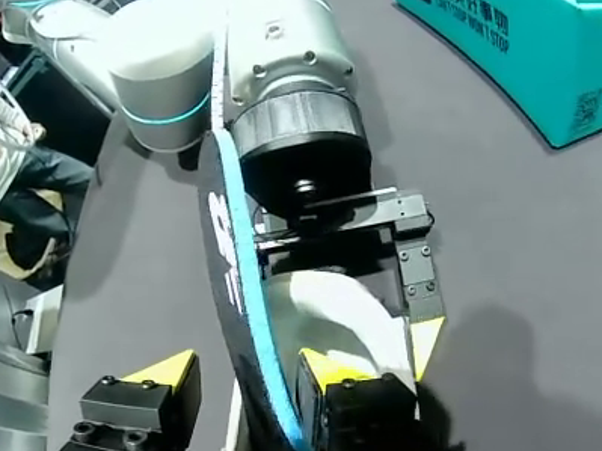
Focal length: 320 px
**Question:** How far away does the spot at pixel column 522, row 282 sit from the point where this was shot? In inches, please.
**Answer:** The distance from the camera to the spot at pixel column 522, row 282 is 7.3 inches.

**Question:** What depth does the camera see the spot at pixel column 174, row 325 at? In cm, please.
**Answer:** Looking through the camera, the spot at pixel column 174, row 325 is about 27.1 centimeters away.

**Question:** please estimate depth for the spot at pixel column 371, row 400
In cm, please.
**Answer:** The depth of the spot at pixel column 371, row 400 is 7.7 centimeters.

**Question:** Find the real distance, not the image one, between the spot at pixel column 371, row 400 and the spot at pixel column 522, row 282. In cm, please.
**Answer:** The distance separating the spot at pixel column 371, row 400 and the spot at pixel column 522, row 282 is roughly 17.6 centimeters.

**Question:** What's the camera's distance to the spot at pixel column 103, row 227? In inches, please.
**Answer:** Seen from the camera, the spot at pixel column 103, row 227 lies at a depth of 15.8 inches.

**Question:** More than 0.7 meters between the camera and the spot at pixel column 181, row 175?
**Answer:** No.

